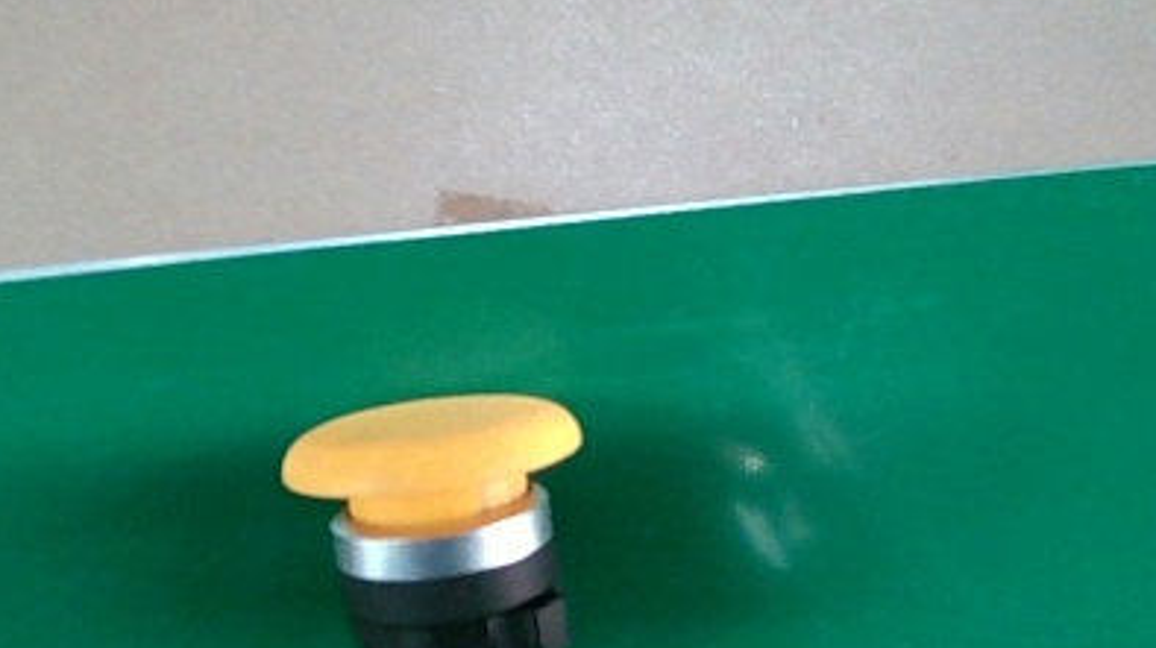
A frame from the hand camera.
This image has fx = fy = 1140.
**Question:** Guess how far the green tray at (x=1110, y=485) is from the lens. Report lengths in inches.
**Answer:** About 6.7 inches from the camera.

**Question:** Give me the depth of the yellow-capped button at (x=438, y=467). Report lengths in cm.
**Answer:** About 14.4 centimetres from the camera.

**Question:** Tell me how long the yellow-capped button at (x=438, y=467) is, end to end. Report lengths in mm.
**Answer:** around 37 millimetres

